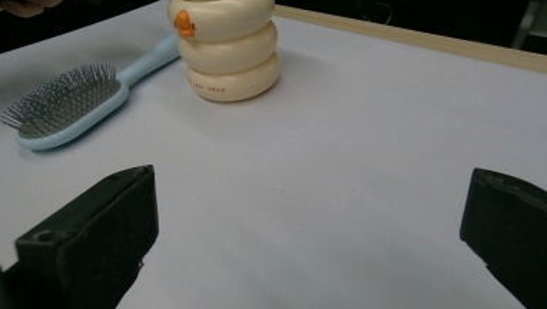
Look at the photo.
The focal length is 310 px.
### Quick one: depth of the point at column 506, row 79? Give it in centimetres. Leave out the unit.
30.7

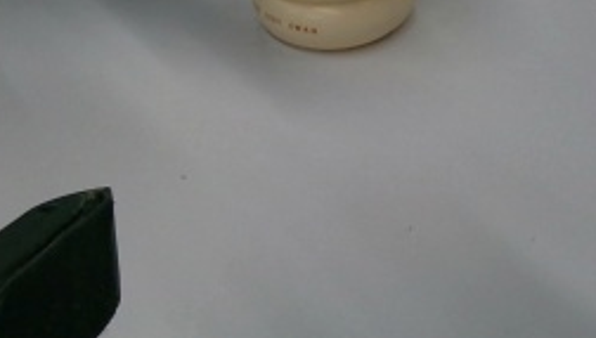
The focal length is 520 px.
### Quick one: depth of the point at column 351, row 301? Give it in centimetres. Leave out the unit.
20.3

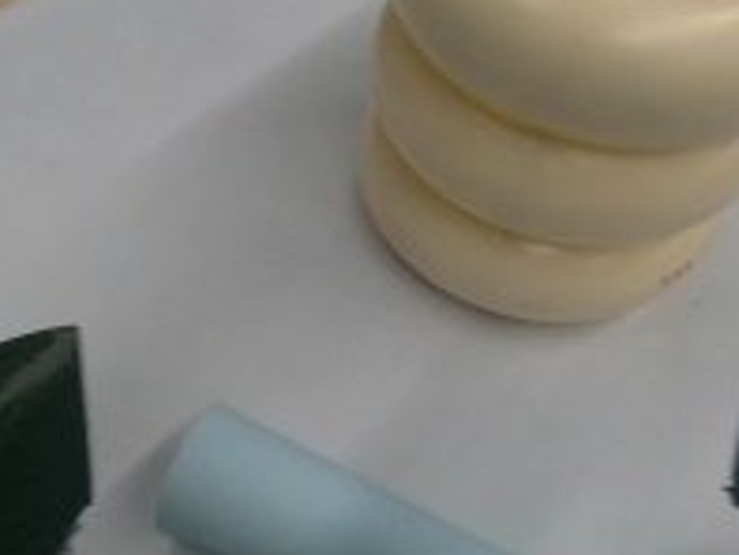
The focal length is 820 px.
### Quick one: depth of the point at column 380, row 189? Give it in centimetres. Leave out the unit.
22.2

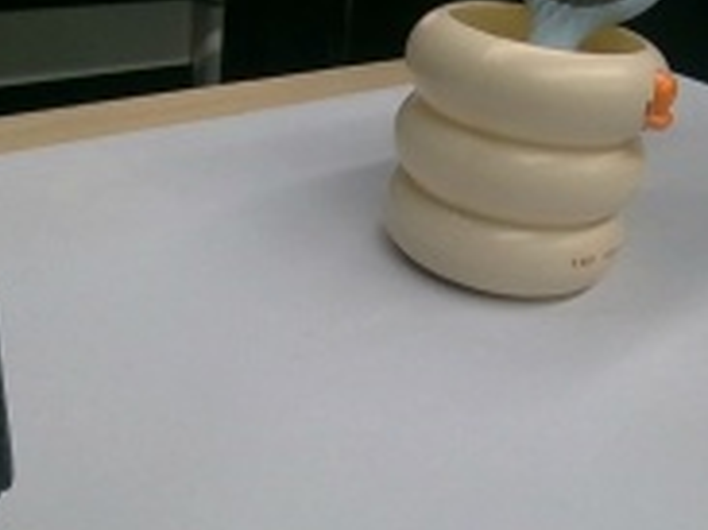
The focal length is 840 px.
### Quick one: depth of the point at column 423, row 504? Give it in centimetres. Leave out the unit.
23.6

